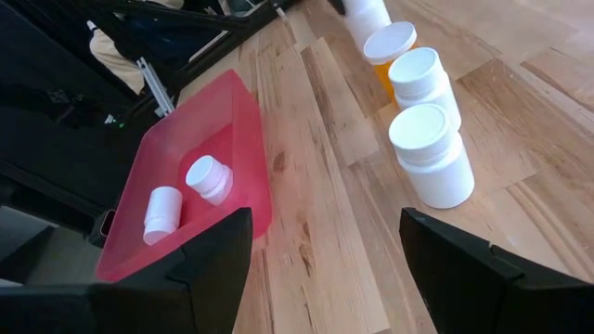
For the pill bottle @ [393, 40] and the small white bottle @ [425, 139] to be equally far from the camera by moving only the pill bottle @ [393, 40], should the pill bottle @ [393, 40] go toward the camera or away from the camera?
Toward the camera.
Treating the picture as a map oriented with north at the top, which is further south: the pill bottle @ [393, 40] or the small white bottle @ [425, 139]?
The small white bottle.
